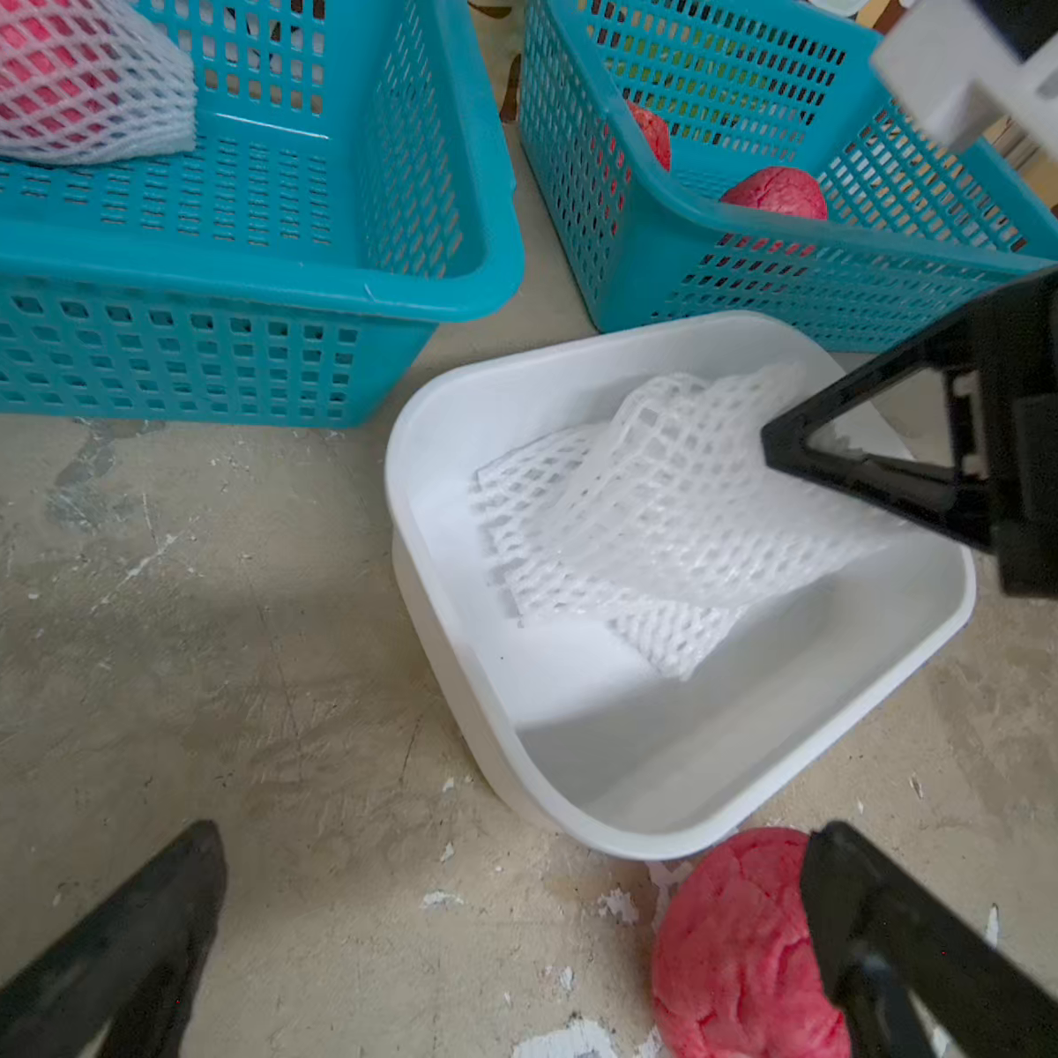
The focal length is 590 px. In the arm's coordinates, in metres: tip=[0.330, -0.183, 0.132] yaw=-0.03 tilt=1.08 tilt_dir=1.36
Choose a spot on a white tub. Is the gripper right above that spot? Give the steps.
White tub: at (592, 733)
Where the gripper would land: (396, 897)
Gap right in the image ≈ 0.069 m
Gap up in the image ≈ 0.053 m
Image right, in the arm's axes = (cos(yaw), sin(yaw)) = (cos(-0.03), sin(-0.03)) = (1.000, -0.030)
Image up, in the arm's axes = (-sin(yaw), cos(yaw)) = (0.030, 1.000)
Move = gap right × image right + gap up × image up = 0.069 × (1.000, -0.030) + 0.053 × (0.030, 1.000) = (0.071, 0.051) m
Target = tip + move = (0.330, -0.183) + (0.071, 0.051) = (0.401, -0.132) m
Length of the move = √(0.071² + 0.051²) = 0.087 m
Lined up (within 0.02 m)? 0.087 ≥ 0.02, so no
